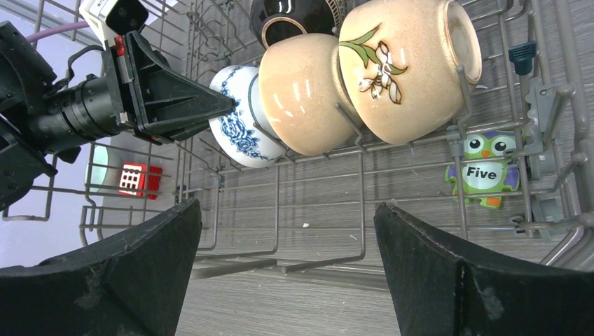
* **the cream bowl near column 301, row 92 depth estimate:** 243 mm
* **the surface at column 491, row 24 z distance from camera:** 284 mm
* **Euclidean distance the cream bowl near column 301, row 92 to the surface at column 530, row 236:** 202 mm
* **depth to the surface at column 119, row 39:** 271 mm
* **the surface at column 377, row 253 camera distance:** 315 mm
